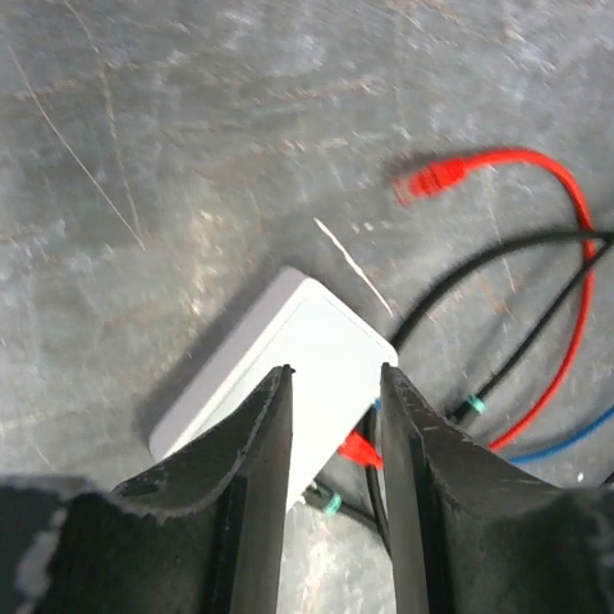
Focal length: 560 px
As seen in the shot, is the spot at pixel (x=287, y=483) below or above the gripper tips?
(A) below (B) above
A
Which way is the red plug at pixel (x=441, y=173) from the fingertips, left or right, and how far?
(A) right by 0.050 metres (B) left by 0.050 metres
A
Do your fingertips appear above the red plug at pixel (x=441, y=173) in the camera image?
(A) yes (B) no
B
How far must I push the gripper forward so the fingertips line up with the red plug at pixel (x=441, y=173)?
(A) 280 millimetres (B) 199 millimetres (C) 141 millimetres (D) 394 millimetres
C
